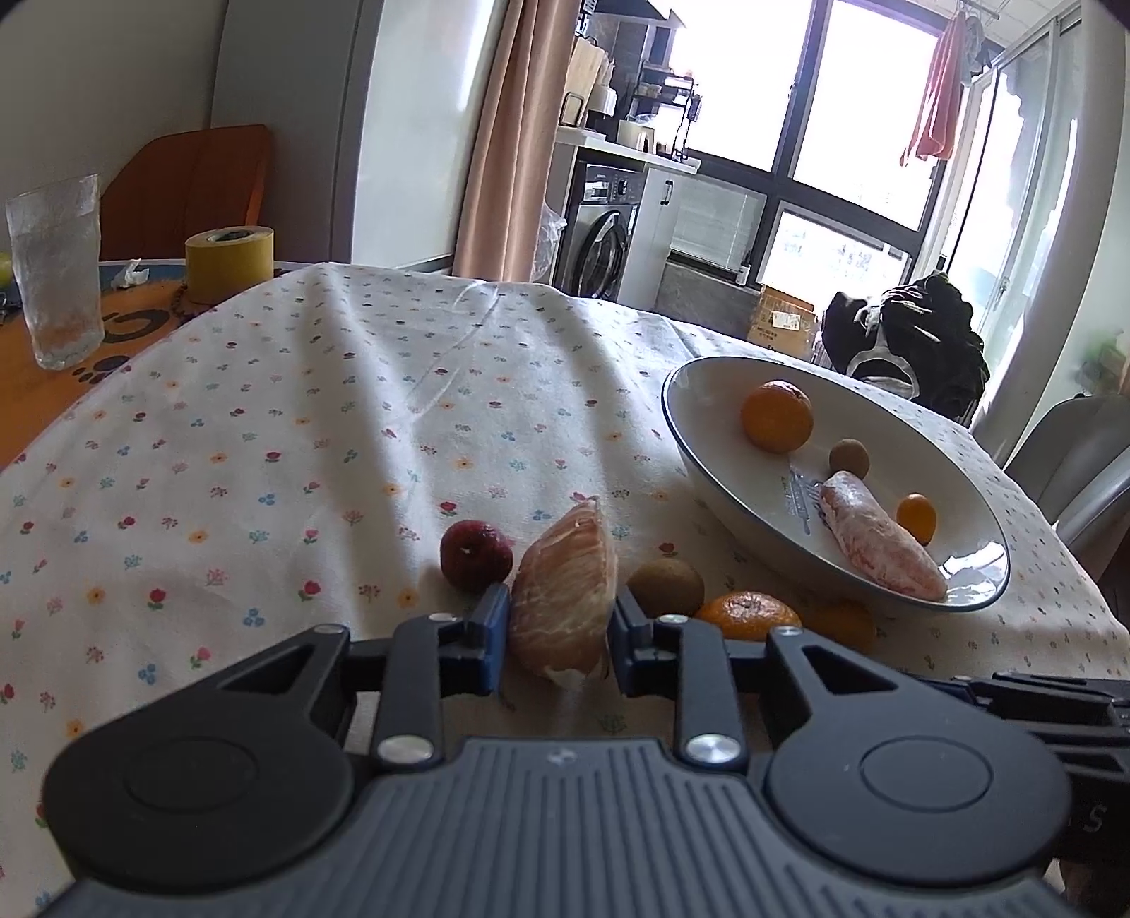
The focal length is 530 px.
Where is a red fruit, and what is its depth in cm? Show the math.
Position in the image: (477, 556)
Edge pixels: (476, 520), (476, 593)
Span in the image = 593 - 520 = 73 px
Physical span: about 2.3 cm
Depth = focal length * physical span / span in the image = 530 * 2.3 / 73 = 16.7 cm
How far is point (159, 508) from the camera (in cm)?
16.0
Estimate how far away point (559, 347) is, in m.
0.354
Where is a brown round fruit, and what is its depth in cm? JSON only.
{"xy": [664, 585], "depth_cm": 15.9}
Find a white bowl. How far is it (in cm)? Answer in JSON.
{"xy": [763, 495], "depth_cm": 24.3}
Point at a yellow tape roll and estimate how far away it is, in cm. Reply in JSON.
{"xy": [225, 263], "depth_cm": 32.3}
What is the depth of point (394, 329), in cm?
33.0
